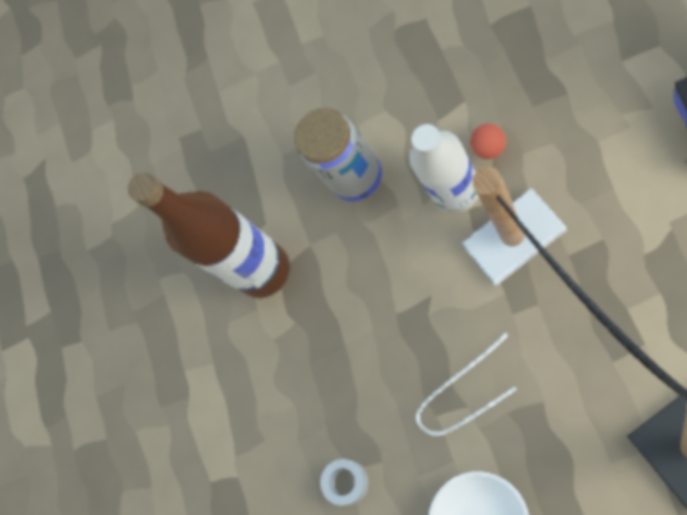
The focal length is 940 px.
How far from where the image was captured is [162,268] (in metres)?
1.25

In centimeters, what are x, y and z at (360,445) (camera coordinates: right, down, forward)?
(2.0, 22.2, 109.5)

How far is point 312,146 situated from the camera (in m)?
1.07

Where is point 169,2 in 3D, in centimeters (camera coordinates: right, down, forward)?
(-25.1, -36.6, 137.2)

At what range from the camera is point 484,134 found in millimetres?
1111

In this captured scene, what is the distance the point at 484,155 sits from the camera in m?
1.12

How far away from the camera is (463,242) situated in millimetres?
1111

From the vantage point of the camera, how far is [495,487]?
3.345 feet

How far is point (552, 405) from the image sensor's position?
1037mm

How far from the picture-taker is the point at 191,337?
3.958ft

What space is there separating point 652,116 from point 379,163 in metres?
0.33

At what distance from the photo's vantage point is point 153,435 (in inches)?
46.61

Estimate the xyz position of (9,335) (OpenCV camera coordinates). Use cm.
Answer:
(-45.8, 10.7, 129.6)
